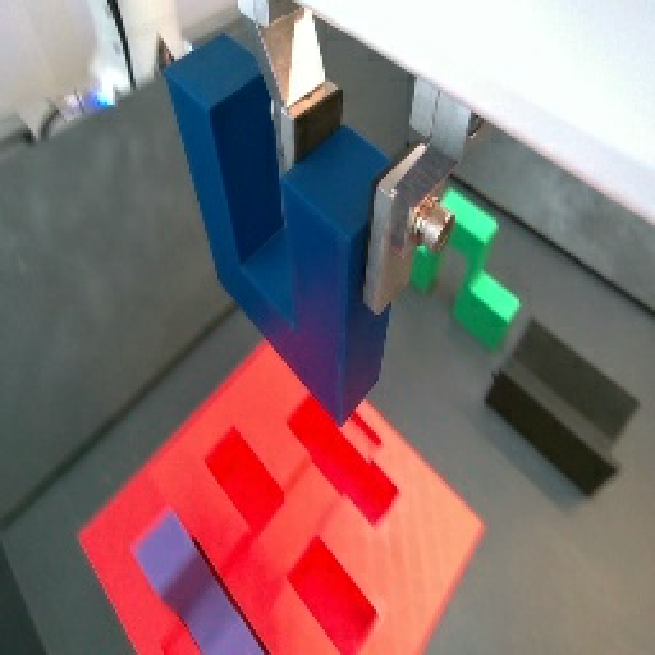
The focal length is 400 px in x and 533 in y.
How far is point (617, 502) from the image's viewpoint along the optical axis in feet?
1.273

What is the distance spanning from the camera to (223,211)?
0.628 ft

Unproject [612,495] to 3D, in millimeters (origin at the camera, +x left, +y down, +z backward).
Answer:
(-289, 122, -392)

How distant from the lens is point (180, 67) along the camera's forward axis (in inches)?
6.59

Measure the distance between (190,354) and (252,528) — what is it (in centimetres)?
17.5

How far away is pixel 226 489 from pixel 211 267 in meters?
0.197

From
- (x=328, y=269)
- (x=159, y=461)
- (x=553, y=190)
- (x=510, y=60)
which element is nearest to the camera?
(x=510, y=60)

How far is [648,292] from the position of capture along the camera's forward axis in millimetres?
497

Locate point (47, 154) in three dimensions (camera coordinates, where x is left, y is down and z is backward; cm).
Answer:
(26.0, -12.6, -37.9)

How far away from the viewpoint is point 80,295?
0.396 m

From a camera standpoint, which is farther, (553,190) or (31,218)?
(553,190)

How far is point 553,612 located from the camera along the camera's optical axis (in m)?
0.342

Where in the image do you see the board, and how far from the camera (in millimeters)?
[282,525], 329 millimeters

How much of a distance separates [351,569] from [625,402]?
1.029 feet

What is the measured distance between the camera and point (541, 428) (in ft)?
1.294

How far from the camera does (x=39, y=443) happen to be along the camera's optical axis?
38.1cm

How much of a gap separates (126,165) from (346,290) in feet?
1.217

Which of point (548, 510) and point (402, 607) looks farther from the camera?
point (548, 510)
